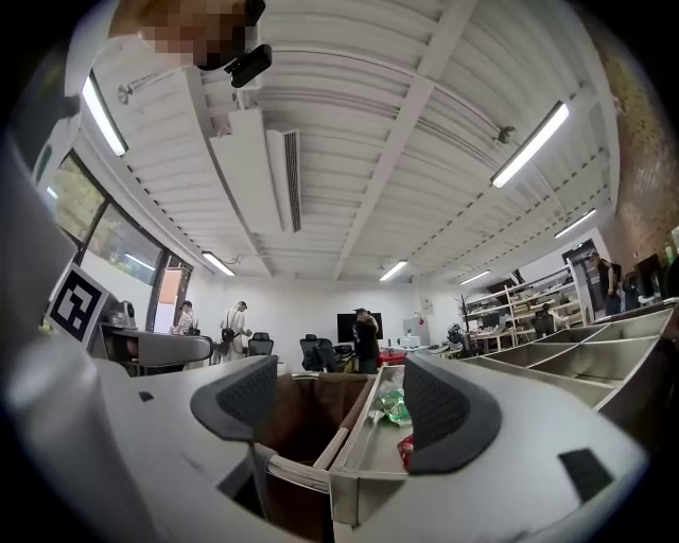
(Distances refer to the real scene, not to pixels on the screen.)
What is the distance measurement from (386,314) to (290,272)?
120.62 inches

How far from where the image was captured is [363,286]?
4.76m

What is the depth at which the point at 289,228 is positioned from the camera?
83.15 inches

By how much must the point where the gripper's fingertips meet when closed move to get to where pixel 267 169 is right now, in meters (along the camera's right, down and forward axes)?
(-0.675, -1.014, 1.134)

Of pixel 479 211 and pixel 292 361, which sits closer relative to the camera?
pixel 479 211

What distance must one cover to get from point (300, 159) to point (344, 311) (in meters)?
3.71

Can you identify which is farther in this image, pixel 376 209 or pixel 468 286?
pixel 468 286

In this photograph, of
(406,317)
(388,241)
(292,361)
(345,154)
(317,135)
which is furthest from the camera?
(406,317)

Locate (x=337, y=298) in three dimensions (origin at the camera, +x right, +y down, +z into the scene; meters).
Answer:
(-0.112, 0.721, 4.474)

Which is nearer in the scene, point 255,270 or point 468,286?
point 255,270

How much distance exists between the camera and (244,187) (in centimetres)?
138.9

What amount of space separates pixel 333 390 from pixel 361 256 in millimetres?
3334

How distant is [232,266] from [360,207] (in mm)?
3515

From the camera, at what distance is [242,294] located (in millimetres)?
3966

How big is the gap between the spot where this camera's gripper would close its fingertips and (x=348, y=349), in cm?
268.6

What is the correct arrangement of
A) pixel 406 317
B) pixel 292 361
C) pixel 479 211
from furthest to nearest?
pixel 406 317, pixel 292 361, pixel 479 211

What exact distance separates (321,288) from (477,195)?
4082mm

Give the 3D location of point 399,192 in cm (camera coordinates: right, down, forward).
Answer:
(78.7, -110.6, 197.5)

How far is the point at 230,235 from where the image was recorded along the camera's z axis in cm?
263.3

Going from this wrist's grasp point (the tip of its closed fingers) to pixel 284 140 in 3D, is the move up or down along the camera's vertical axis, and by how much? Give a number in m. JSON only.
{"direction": "up", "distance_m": 1.105}

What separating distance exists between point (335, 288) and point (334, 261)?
1.01m

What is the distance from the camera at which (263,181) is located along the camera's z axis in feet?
4.49

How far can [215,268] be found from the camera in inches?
146.84

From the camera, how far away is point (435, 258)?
3.87 metres

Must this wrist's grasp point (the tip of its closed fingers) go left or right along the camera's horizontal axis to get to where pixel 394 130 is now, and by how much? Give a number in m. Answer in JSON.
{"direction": "right", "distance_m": 0.499}

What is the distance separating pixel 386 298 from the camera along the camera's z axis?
186.53 inches

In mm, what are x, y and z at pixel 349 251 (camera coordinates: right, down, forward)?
(152, -422, 3125)
